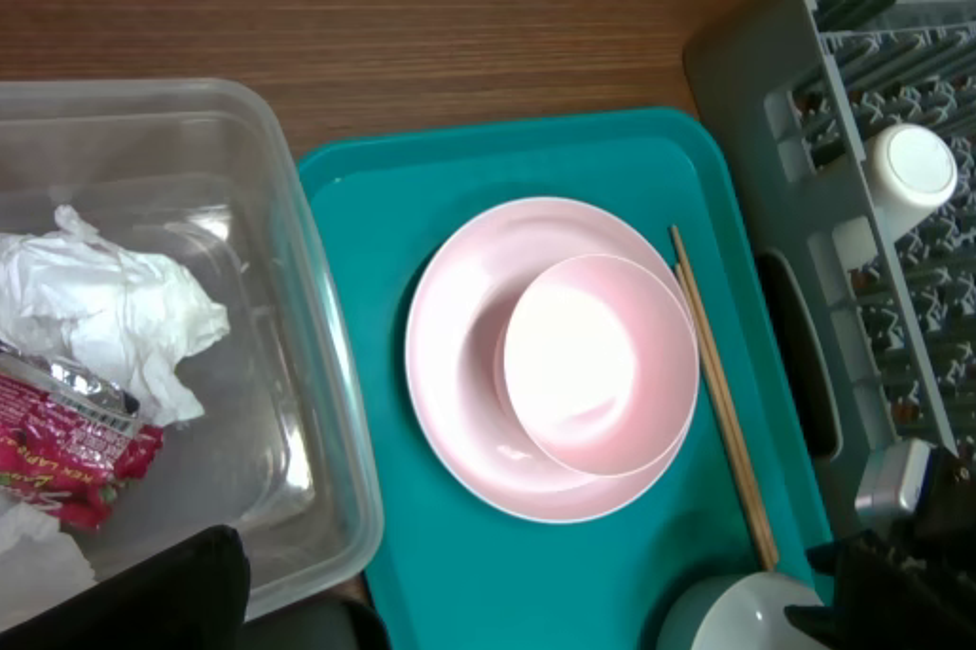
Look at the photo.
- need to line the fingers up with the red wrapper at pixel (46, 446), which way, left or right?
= left
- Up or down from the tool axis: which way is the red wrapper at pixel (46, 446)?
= down
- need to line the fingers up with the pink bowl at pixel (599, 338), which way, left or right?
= right
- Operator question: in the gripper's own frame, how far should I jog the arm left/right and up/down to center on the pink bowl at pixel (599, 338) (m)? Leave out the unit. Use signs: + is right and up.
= [0.034, -0.092]
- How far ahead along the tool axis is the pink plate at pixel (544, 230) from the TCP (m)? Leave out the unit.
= 0.287
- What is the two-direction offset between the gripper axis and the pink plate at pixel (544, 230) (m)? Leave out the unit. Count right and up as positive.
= [0.001, -0.029]
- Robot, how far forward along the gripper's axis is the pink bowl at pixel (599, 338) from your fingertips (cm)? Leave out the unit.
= 27.1
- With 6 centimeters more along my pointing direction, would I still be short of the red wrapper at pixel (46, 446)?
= Yes
